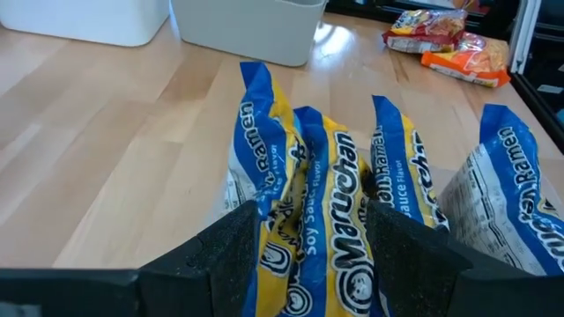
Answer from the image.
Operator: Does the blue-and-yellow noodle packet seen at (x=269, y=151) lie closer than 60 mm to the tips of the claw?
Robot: yes
